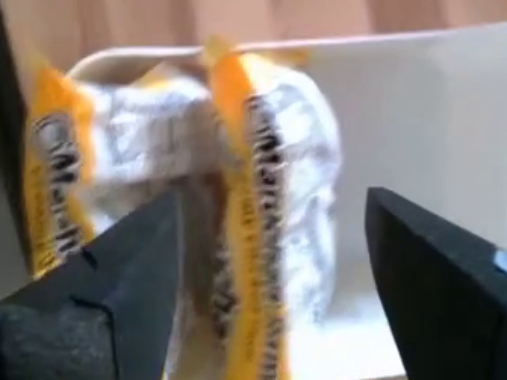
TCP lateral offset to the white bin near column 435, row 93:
right 97mm
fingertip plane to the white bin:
157mm
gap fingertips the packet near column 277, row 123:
42mm
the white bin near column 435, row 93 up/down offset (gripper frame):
down 21mm
